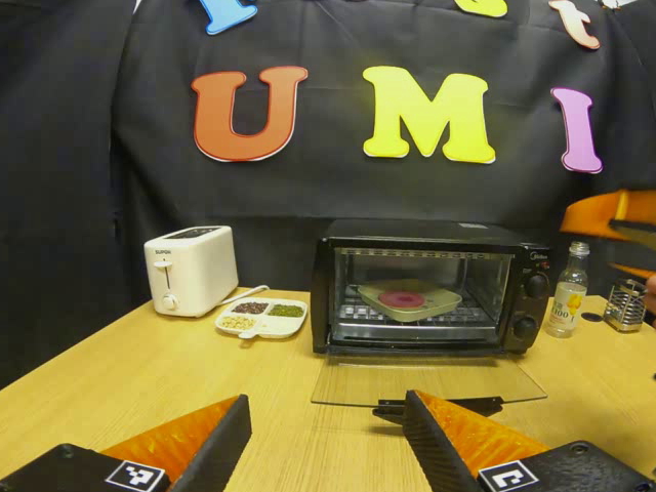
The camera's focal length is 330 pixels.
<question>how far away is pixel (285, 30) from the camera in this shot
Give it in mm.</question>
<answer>Roughly 703 millimeters.</answer>
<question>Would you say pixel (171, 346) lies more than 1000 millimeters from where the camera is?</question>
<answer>No</answer>
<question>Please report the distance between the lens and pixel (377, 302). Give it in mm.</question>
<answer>495 millimeters or so.</answer>
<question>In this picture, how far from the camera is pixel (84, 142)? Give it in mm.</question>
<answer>That's 610 millimeters.</answer>
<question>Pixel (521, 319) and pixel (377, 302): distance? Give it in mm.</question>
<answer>My estimate is 220 millimeters.</answer>
